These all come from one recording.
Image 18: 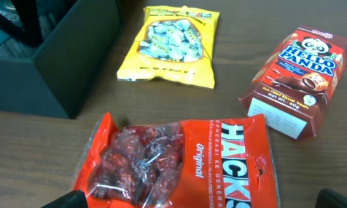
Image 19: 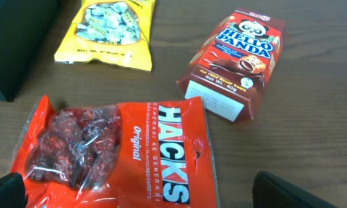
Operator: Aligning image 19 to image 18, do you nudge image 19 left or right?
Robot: Right
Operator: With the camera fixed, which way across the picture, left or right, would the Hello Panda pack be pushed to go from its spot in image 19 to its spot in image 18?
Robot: Right
